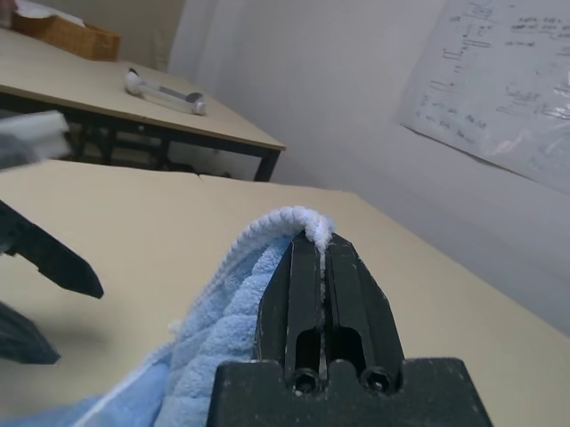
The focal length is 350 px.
Tell me the distance between the whiteboard at pixel (500,90) and pixel (138,358). Report lengths in inches. Reply in plain English.
The Euclidean distance from the whiteboard at pixel (500,90) to pixel (138,358) measures 52.2 inches.
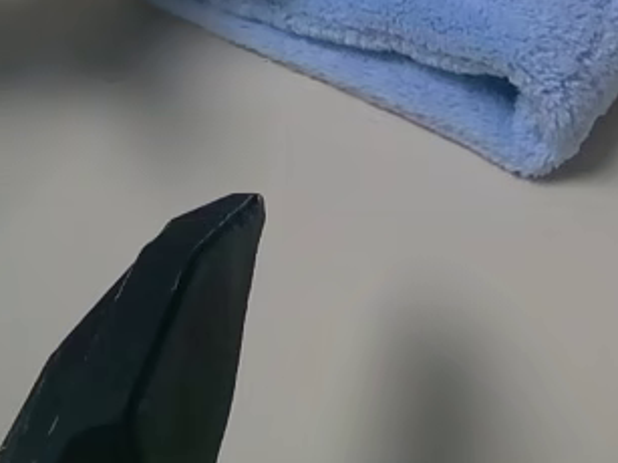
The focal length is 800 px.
Tell me the distance between pixel (373,137) and pixel (592,401). Report lengths in inches. Reply in plain English.
The Euclidean distance from pixel (373,137) to pixel (592,401) measures 3.3 inches.
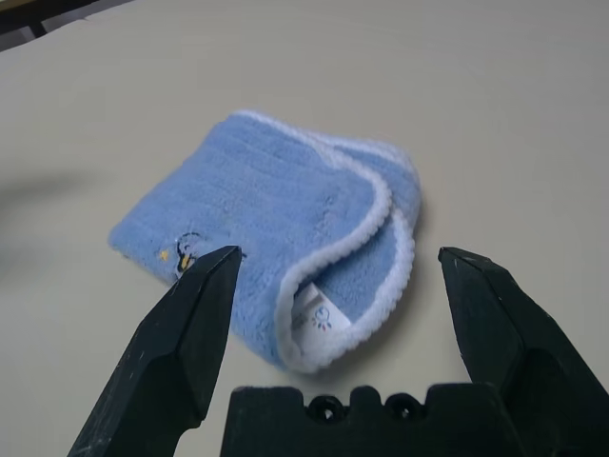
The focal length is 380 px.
Tell me the distance between pixel (210,184) and the white tag at pixel (319,319). Report lengths in inches. Reply in plain English.
The Euclidean distance from pixel (210,184) to the white tag at pixel (319,319) measures 4.0 inches.
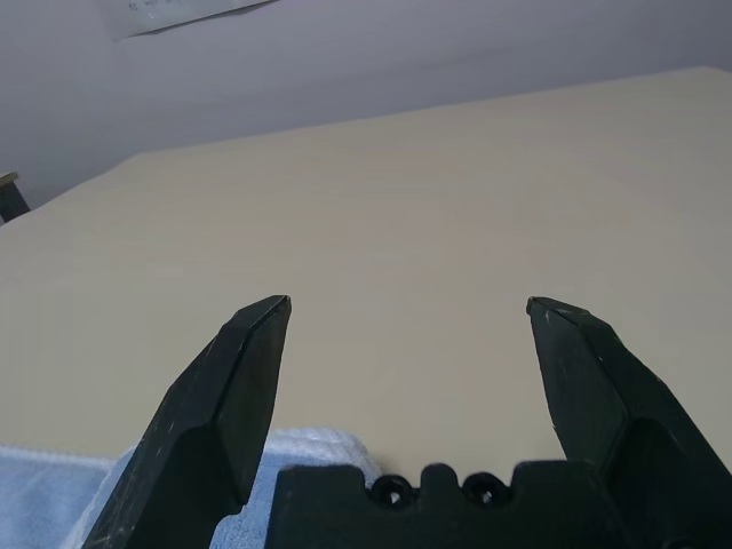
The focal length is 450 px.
Tell me the distance between pixel (376,319) and pixel (461,397). Report lengths in inches. Reply in plain English.
The Euclidean distance from pixel (376,319) to pixel (461,397) measures 3.8 inches.
